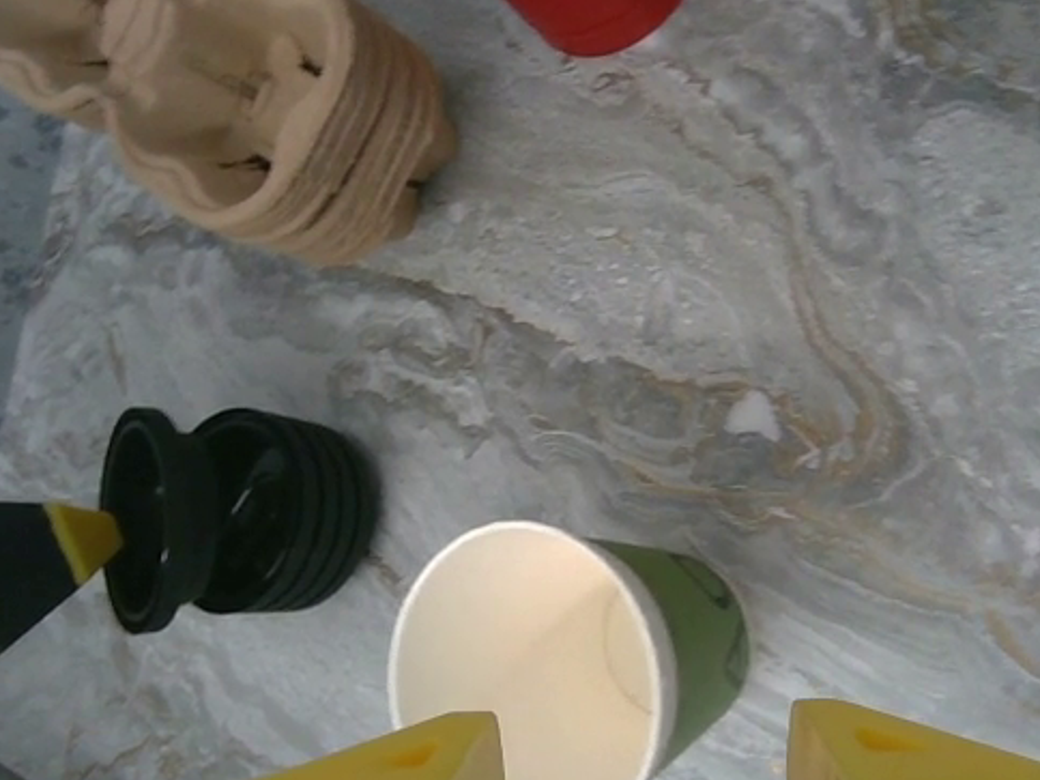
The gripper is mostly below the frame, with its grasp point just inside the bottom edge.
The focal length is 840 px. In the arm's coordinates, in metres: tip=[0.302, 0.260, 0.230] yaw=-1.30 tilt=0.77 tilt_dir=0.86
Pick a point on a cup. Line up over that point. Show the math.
Cup: at (568, 684)
Where the gripper would land: (946, 627)
Gap right in the picture ≈ -0.127 m
Gap up in the picture ≈ -0.019 m
Picture right, in the arm's axes = (cos(yaw), sin(yaw)) = (cos(-1.30), sin(-1.30)) = (0.267, -0.964)
Picture up, in the arm's axes = (-sin(yaw), cos(yaw)) = (0.964, 0.267)
Move = gap right × picture right + gap up × picture up = -0.127 × (0.267, -0.964) + (-0.019) × (0.964, 0.267) = (-0.052, 0.117) m
Goal = tip + move = (0.302, 0.260) + (-0.052, 0.117) = (0.250, 0.377) m
Length of the move = √((-0.052)² + 0.117²) = 0.128 m
Already lined up (within 0.02 m)? 0.128 ≥ 0.02, so no
